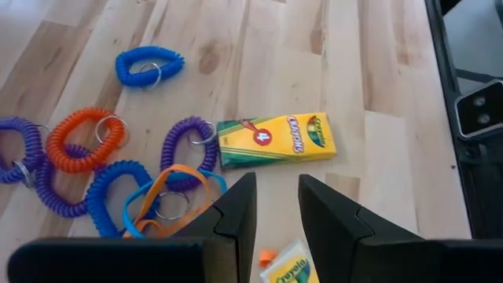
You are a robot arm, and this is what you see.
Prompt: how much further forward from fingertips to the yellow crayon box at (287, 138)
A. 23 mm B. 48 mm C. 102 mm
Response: C

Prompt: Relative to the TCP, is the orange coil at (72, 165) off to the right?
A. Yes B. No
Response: B

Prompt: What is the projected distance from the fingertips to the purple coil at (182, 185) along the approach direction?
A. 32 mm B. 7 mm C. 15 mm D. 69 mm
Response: D

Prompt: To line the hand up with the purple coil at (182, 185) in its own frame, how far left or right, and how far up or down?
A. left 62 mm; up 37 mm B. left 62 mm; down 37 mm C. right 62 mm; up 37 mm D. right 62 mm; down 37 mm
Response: B

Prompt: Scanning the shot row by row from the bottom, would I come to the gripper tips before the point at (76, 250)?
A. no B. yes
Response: A

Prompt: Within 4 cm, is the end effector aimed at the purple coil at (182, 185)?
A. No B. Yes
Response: A

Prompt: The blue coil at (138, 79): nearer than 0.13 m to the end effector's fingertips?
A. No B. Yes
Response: A

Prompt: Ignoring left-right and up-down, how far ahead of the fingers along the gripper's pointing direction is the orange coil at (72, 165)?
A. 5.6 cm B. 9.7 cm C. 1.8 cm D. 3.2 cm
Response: A

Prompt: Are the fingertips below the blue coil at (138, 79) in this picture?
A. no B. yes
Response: B

